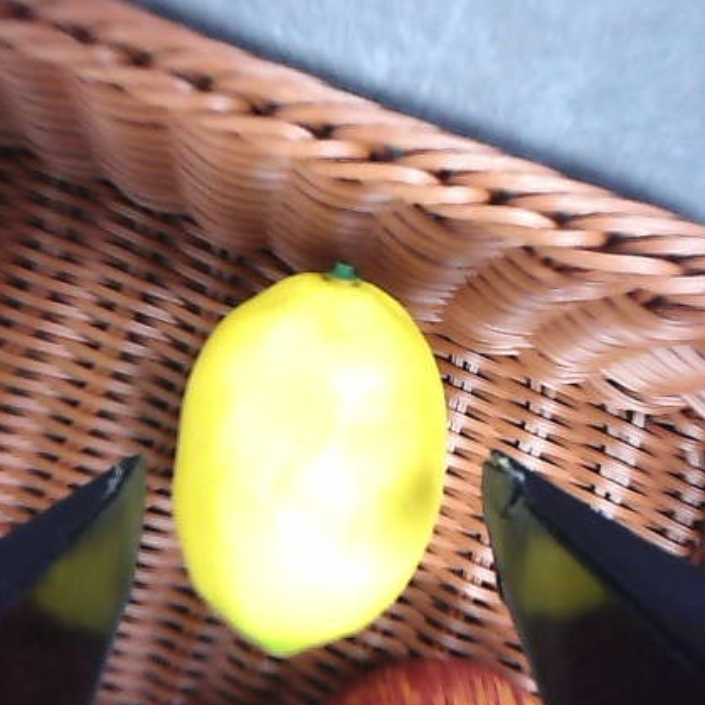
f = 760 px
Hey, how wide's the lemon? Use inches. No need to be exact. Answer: 2in
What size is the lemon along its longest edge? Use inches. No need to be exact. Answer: 3in
